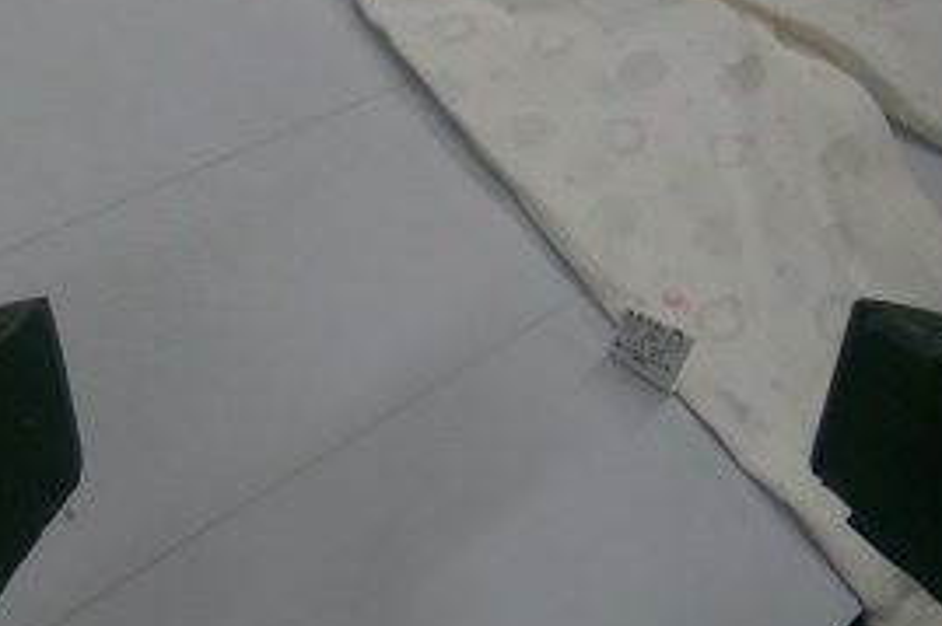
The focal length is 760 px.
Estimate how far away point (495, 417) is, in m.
0.20
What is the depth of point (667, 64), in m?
0.26
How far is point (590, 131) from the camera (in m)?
0.24
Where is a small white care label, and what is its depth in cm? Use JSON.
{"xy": [653, 347], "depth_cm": 19.7}
